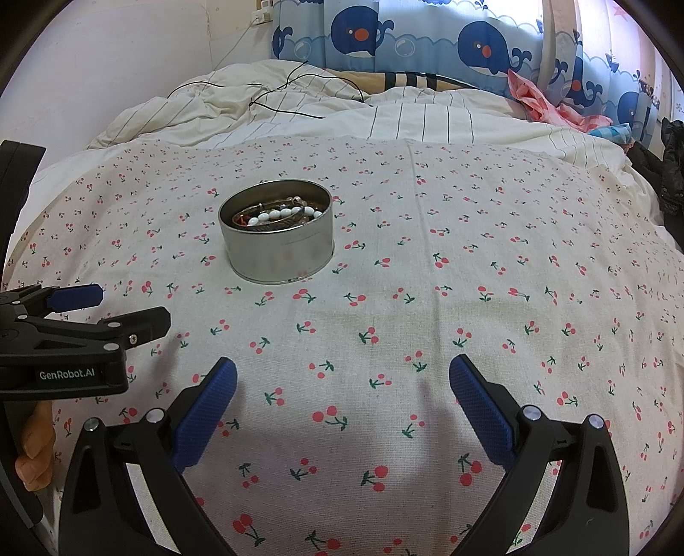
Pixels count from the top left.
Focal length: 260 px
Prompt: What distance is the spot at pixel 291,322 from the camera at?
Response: Approximately 169 millimeters

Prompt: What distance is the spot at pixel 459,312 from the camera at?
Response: Approximately 160 millimeters

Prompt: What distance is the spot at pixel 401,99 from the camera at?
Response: Approximately 640 millimeters

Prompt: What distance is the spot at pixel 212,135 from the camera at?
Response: Approximately 570 millimeters

